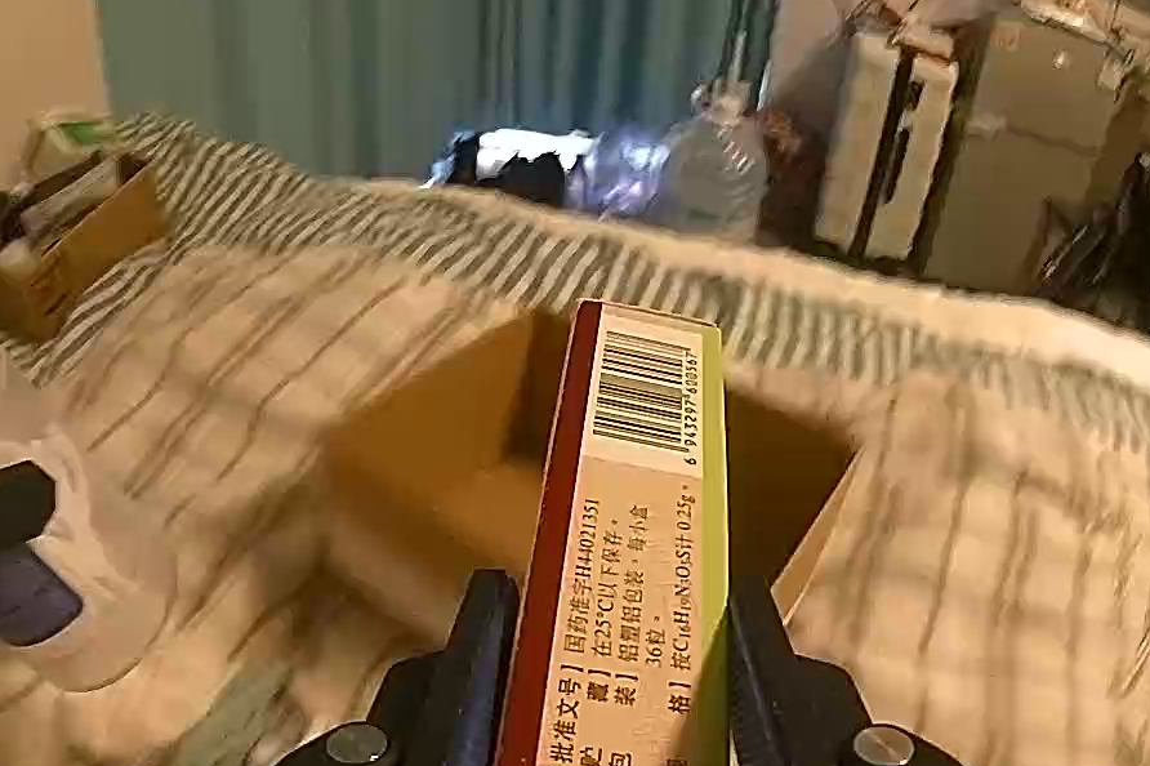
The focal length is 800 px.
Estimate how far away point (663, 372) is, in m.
0.136
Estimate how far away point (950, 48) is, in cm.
176.7
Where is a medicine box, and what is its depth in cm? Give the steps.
Pixel: (632, 555)
Edges: (530, 564), (730, 575)
Size in pixels = √((730 - 530)² + (575 - 564)²) = 200 px
True size ≈ 2.7 cm
Depth = focal length × true size / size in pixels = 800 × 2.7 / 200 = 10.8 cm
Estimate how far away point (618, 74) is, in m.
2.385
